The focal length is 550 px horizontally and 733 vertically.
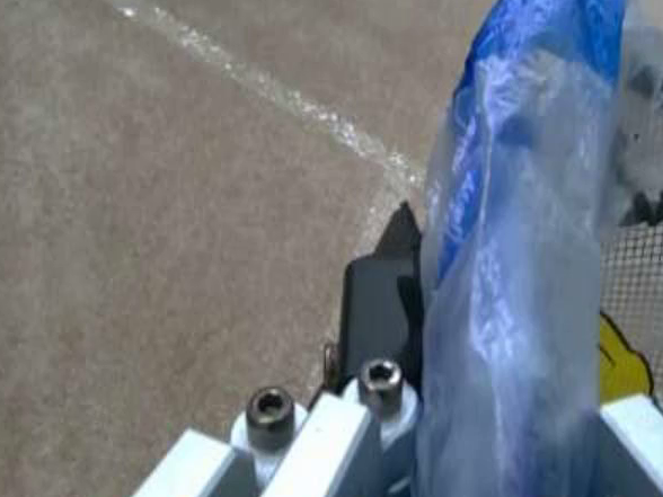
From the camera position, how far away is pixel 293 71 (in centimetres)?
77.8

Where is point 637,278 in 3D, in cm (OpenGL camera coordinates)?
(11.1, -0.8, -18.8)

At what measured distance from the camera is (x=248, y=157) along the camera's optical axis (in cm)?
65.0

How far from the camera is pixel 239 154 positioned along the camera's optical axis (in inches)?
25.54

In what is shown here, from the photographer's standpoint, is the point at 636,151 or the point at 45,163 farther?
the point at 45,163

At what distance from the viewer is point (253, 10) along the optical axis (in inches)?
32.90

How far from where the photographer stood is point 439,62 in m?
0.931

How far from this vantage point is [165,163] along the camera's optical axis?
603 millimetres

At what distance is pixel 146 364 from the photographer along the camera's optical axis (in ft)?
1.543

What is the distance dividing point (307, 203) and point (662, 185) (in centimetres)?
48.6

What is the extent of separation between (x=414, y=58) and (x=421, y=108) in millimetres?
117

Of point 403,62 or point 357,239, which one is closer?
point 357,239

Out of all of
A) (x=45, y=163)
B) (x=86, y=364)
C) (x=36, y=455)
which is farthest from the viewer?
(x=45, y=163)

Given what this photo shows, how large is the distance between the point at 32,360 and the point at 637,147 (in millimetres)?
441

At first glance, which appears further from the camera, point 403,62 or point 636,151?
point 403,62

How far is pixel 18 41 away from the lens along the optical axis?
0.640 meters

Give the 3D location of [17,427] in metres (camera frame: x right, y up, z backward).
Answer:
(-0.225, -0.097, -0.415)

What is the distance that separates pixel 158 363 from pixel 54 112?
0.261m

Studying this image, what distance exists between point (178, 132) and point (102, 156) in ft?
0.284

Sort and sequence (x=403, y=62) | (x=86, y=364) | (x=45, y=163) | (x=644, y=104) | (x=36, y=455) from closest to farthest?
1. (x=644, y=104)
2. (x=36, y=455)
3. (x=86, y=364)
4. (x=45, y=163)
5. (x=403, y=62)

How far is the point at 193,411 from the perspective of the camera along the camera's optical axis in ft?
1.509

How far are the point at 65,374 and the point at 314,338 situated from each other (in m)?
0.211

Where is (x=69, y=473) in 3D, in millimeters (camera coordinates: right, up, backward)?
(-186, -121, -408)
